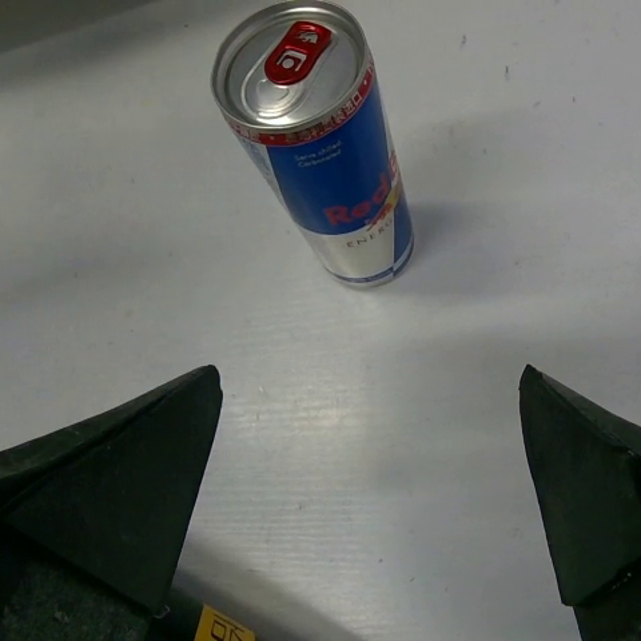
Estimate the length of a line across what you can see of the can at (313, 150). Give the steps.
Real size ≈ 4.8 cm
Endpoints: (263, 176), (384, 115)
Size in pixels = √((384 - 263)² + (176 - 115)²) = 136 px
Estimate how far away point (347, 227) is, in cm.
21.7
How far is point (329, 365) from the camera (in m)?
0.274
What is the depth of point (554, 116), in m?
0.296
